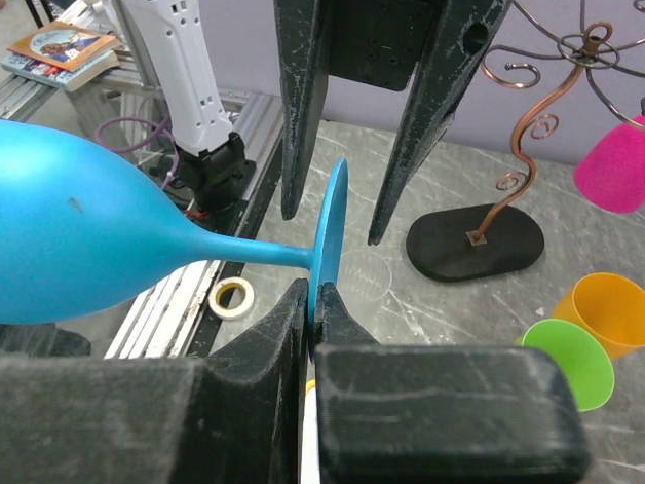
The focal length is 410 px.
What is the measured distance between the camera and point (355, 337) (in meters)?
0.091

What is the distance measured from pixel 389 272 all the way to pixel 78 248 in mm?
500

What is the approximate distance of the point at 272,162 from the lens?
2.369 ft

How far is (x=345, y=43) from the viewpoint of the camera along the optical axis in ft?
0.563

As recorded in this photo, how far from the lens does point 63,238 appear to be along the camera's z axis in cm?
13.3

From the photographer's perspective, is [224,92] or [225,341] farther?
[224,92]

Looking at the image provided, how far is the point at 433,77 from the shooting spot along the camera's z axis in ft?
0.471

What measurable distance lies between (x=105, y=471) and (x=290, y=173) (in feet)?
0.457

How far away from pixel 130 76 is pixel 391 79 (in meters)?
0.793

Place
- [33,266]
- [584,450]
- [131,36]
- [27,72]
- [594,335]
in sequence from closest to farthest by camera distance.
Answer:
1. [584,450]
2. [33,266]
3. [594,335]
4. [131,36]
5. [27,72]

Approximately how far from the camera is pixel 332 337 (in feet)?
0.297

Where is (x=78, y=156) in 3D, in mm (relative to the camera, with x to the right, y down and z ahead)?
(-86, -30, 143)

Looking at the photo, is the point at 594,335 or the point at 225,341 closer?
the point at 594,335

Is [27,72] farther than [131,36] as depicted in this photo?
Yes

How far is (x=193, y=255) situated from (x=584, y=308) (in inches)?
18.04

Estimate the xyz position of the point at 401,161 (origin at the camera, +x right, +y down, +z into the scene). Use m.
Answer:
(0.031, -0.032, 0.161)

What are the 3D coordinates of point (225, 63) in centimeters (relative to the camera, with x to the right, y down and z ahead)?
(-19.1, -35.1, 79.3)

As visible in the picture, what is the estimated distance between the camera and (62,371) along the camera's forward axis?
33 millimetres

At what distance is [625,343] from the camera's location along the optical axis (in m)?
0.408

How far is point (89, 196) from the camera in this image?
0.138 metres

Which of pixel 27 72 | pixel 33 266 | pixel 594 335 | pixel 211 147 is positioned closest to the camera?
pixel 33 266

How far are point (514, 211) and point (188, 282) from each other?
0.520 meters
